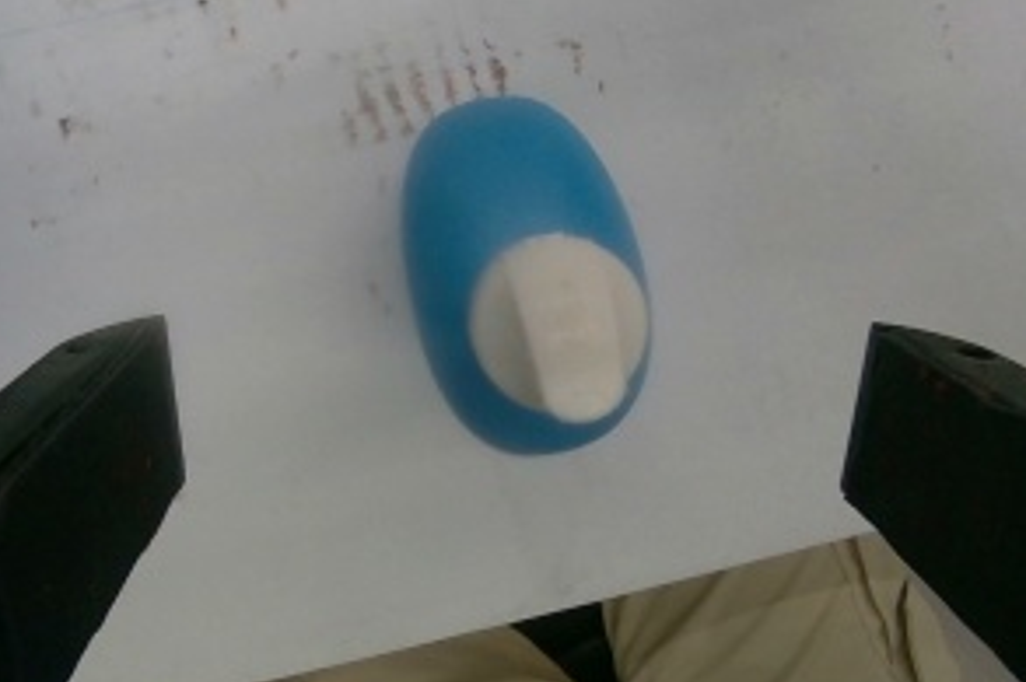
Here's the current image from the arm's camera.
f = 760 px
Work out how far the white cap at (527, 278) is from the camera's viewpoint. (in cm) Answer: 13.7 centimetres.
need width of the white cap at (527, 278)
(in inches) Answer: 1.3 inches.
